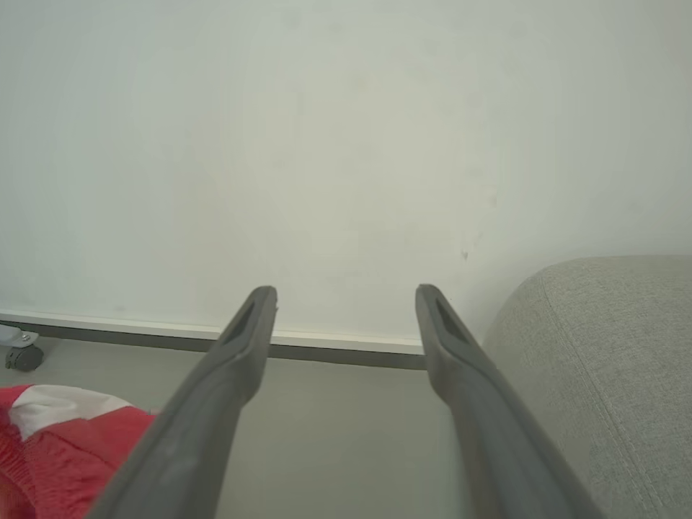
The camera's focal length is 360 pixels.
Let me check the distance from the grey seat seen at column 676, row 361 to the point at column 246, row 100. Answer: From the grey seat seen at column 676, row 361 to the point at column 246, row 100 it is 530 millimeters.
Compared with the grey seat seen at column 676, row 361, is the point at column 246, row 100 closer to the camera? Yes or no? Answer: No.
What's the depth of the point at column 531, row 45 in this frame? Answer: Seen from the camera, the point at column 531, row 45 lies at a depth of 394 millimeters.
